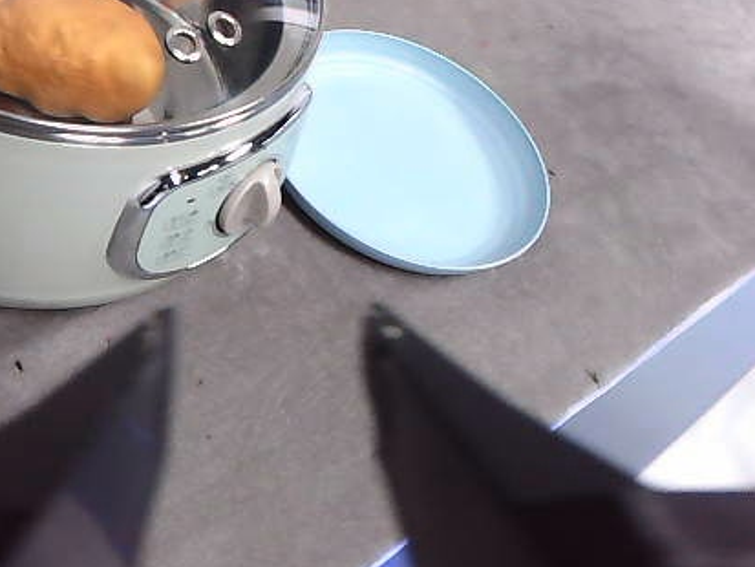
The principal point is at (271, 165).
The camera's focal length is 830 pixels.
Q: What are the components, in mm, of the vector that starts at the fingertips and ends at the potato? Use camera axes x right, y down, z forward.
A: (-95, -81, 239)
